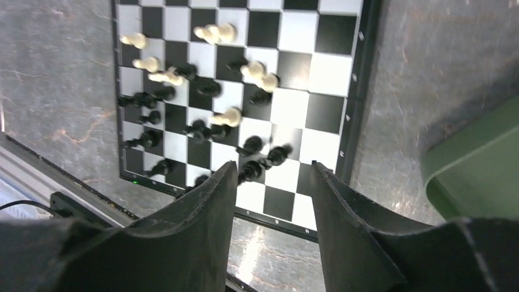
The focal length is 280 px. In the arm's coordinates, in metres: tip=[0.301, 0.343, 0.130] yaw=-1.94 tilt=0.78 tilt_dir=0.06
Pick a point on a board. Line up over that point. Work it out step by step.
Board: pixel (304, 19)
Going straight down, the gripper lands at: (321, 133)
Gap right in the image ≈ -0.015 m
Gap up in the image ≈ 0.094 m
Image right, in the arm's axes = (cos(yaw), sin(yaw)) = (cos(-1.94), sin(-1.94)) = (-0.361, -0.933)
Image up, in the arm's axes = (-sin(yaw), cos(yaw)) = (0.933, -0.361)
Move = gap right * image right + gap up * image up = -0.015 * (-0.361, -0.933) + 0.094 * (0.933, -0.361) = (0.093, -0.020) m
Goal = tip + move = (0.301, 0.343) + (0.093, -0.020) = (0.394, 0.323) m
Length of the move = sqrt(0.093^2 + (-0.020)^2) = 0.095 m
Lined up before the move (within 0.02 m)? 0.095 >= 0.02, so no
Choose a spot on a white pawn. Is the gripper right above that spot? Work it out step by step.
White pawn: pixel (149, 63)
Going straight down, the gripper lands at: (321, 133)
Gap right in the image ≈ -0.177 m
Gap up in the image ≈ 0.064 m
Image right, in the arm's axes = (cos(yaw), sin(yaw)) = (cos(-1.94), sin(-1.94)) = (-0.361, -0.933)
Image up, in the arm's axes = (-sin(yaw), cos(yaw)) = (0.933, -0.361)
Move = gap right * image right + gap up * image up = -0.177 * (-0.361, -0.933) + 0.064 * (0.933, -0.361) = (0.124, 0.142) m
Goal = tip + move = (0.301, 0.343) + (0.124, 0.142) = (0.425, 0.485) m
Length of the move = sqrt(0.124^2 + 0.142^2) = 0.189 m
Lined up (within 0.02 m)? 0.189 >= 0.02, so no
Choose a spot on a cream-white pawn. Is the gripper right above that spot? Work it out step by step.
Cream-white pawn: pixel (228, 118)
Going straight down, the gripper lands at: (321, 133)
Gap right in the image ≈ -0.085 m
Gap up in the image ≈ 0.011 m
Image right, in the arm's axes = (cos(yaw), sin(yaw)) = (cos(-1.94), sin(-1.94)) = (-0.361, -0.933)
Image up, in the arm's axes = (-sin(yaw), cos(yaw)) = (0.933, -0.361)
Move = gap right * image right + gap up * image up = -0.085 * (-0.361, -0.933) + 0.011 * (0.933, -0.361) = (0.041, 0.075) m
Goal = tip + move = (0.301, 0.343) + (0.041, 0.075) = (0.342, 0.418) m
Length of the move = sqrt(0.041^2 + 0.075^2) = 0.085 m
Lined up (within 0.02 m)? 0.085 >= 0.02, so no
